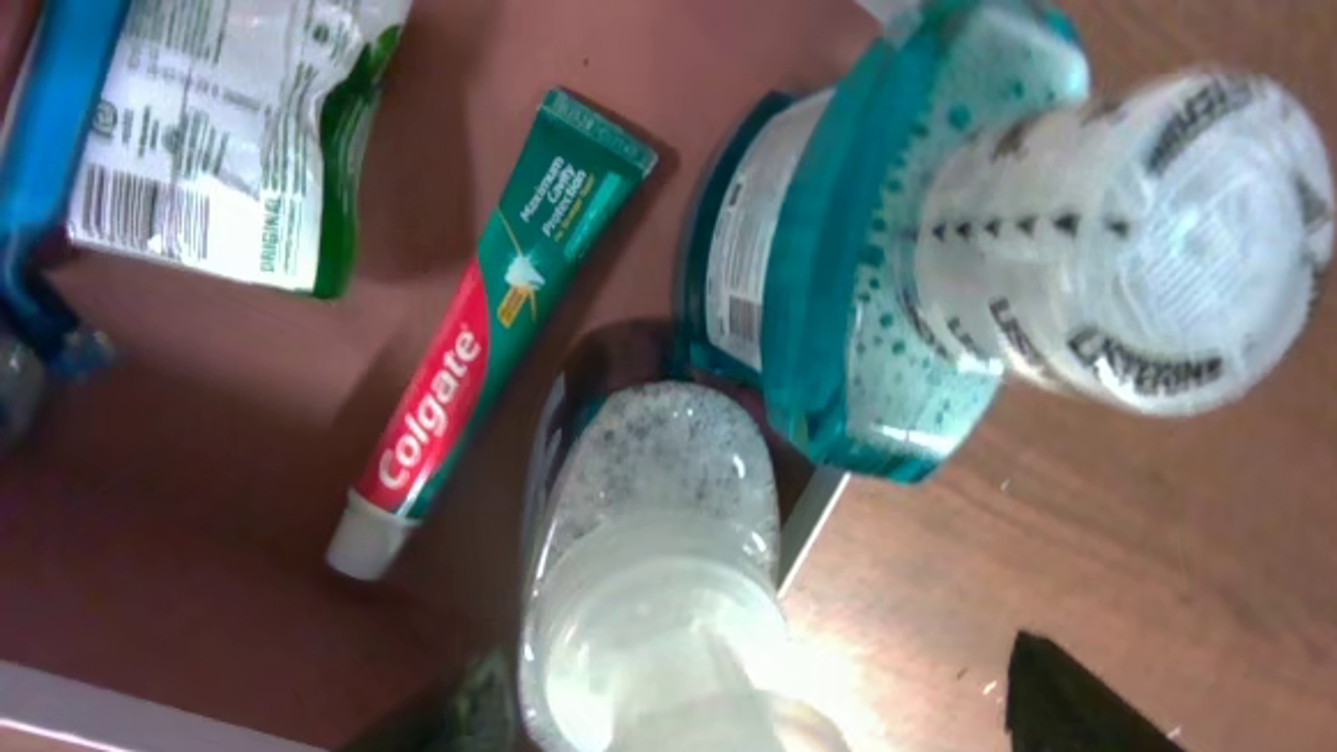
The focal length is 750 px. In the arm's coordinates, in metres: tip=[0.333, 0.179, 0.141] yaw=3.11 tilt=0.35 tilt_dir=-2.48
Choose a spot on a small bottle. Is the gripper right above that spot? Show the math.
Small bottle: pixel (656, 456)
Where the gripper would land: (686, 598)
Gap right in the picture ~ -0.001 m
Gap up in the picture ~ 0.016 m
Picture right, in the arm's axes = (cos(yaw), sin(yaw)) = (cos(3.11), sin(3.11)) = (-1.000, 0.032)
Picture up, in the arm's axes = (-sin(yaw), cos(yaw)) = (-0.032, -1.000)
Move = gap right * picture right + gap up * picture up = -0.001 * (-1.000, 0.032) + 0.016 * (-0.032, -1.000) = (0.000, -0.016) m
New position = tip + move = (0.333, 0.179) + (0.000, -0.016) = (0.333, 0.163) m
Length of the move = sqrt(0.000**2 + (-0.016)**2) = 0.016 m
Lined up (within 0.02 m)? 0.016 < 0.02, so yes
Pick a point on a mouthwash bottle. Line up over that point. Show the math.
Mouthwash bottle: pixel (799, 323)
Where the gripper would land: (686, 598)
Gap right in the picture ~ 0.017 m
Gap up in the picture ~ 0.044 m
Picture right, in the arm's axes = (cos(yaw), sin(yaw)) = (cos(3.11), sin(3.11)) = (-1.000, 0.032)
Picture up, in the arm's axes = (-sin(yaw), cos(yaw)) = (-0.032, -1.000)
Move = gap right * picture right + gap up * picture up = 0.017 * (-1.000, 0.032) + 0.044 * (-0.032, -1.000) = (-0.018, -0.043) m
New position = tip + move = (0.333, 0.179) + (-0.018, -0.043) = (0.315, 0.136) m
Length of the move = sqrt((-0.018)**2 + (-0.043)**2) = 0.047 m
Lined up to begin with (within 0.02 m)? 0.047 >= 0.02, so no
